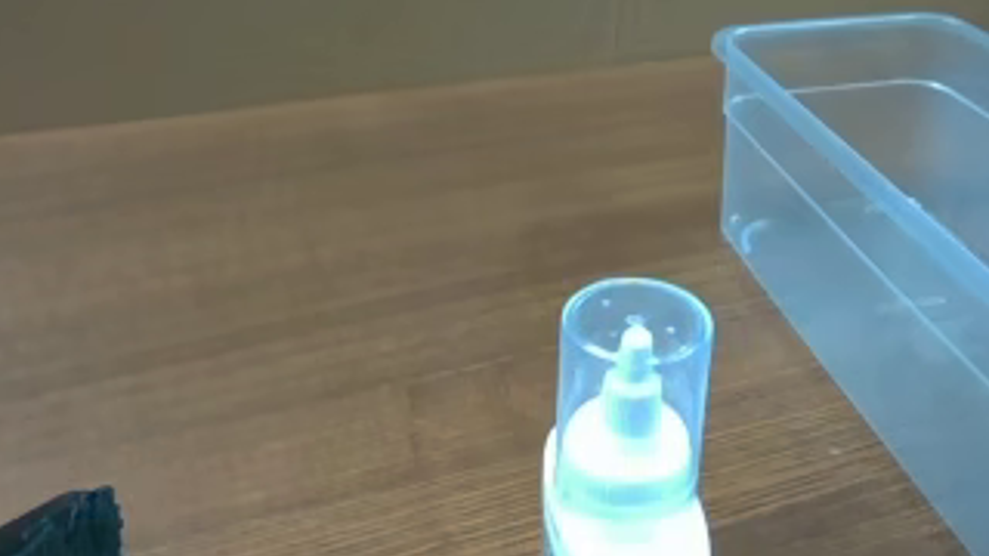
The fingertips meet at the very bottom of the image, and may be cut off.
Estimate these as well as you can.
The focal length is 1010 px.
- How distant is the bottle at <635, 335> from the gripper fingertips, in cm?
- 9.5 cm
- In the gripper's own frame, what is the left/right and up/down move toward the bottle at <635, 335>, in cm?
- right 0.4 cm / down 3.6 cm
